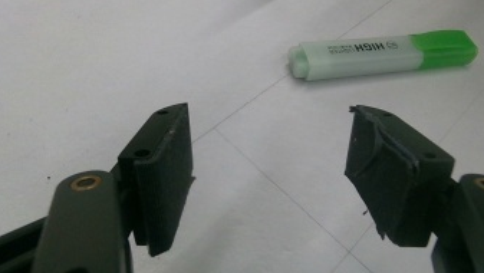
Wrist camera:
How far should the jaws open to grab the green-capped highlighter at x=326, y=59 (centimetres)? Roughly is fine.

Maybe 2 cm.

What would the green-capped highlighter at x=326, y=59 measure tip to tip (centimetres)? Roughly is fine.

My estimate is 12 cm.

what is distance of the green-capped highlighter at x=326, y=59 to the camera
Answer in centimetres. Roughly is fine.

Somewhere near 18 cm.

